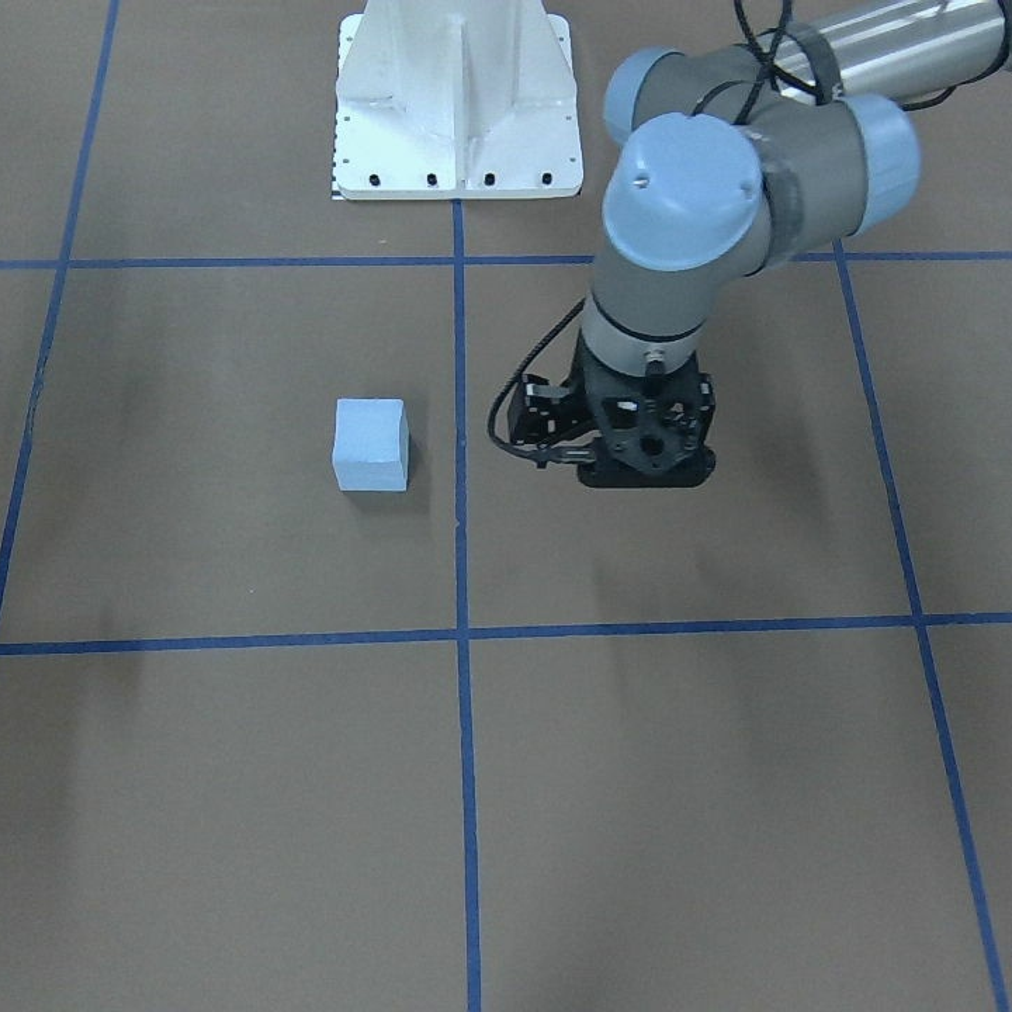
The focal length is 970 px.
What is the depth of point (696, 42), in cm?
113.9
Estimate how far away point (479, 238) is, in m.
1.008
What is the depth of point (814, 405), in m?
0.952
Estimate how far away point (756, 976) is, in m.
0.733
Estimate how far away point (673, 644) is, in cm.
83.9
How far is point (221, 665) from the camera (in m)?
0.815
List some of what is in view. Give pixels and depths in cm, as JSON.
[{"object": "white pedestal column", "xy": [436, 99], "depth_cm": 99.8}]
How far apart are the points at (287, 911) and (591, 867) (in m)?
0.235
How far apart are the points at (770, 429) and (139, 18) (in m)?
0.860
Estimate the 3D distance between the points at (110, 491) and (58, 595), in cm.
10.2
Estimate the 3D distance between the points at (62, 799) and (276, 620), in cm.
21.2
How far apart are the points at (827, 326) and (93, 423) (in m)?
0.722
